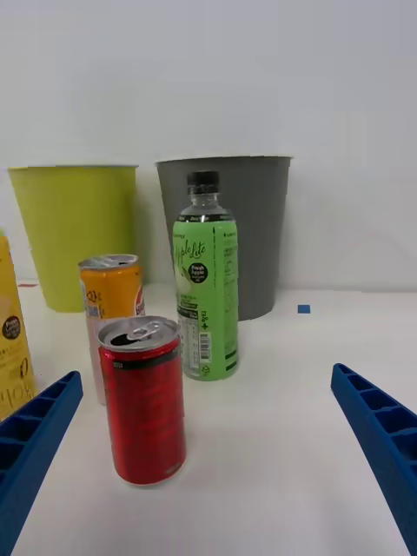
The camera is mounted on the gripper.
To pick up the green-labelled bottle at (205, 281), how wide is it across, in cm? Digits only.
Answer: 6.0
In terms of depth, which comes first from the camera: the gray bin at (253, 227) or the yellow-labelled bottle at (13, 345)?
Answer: yellow-labelled bottle
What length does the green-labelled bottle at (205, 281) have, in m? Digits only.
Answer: 0.186
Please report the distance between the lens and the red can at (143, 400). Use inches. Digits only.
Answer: 8.2
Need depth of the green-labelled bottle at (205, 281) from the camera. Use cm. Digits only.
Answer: 32.0
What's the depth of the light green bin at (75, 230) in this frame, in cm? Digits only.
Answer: 51.1
